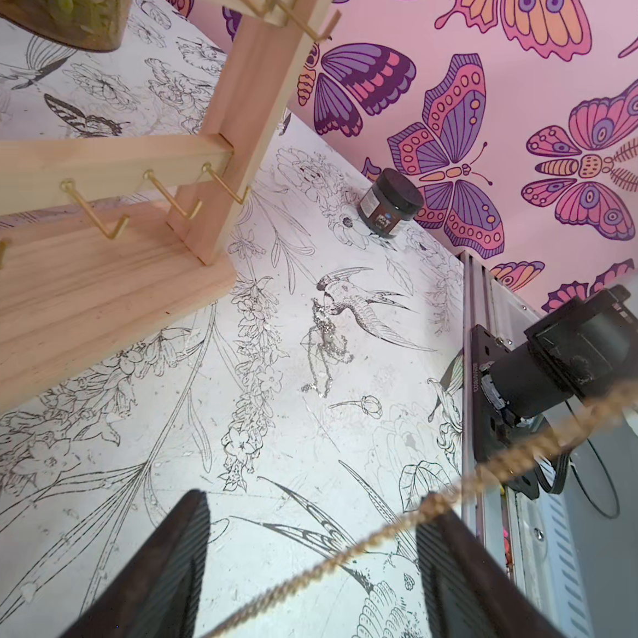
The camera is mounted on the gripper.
- Horizontal alignment with the light wooden ladder-like rack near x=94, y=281 requires moving which way, left or right?
= left
- With 71 millimetres more along my pointing direction, would I still be short of the light wooden ladder-like rack?
= yep
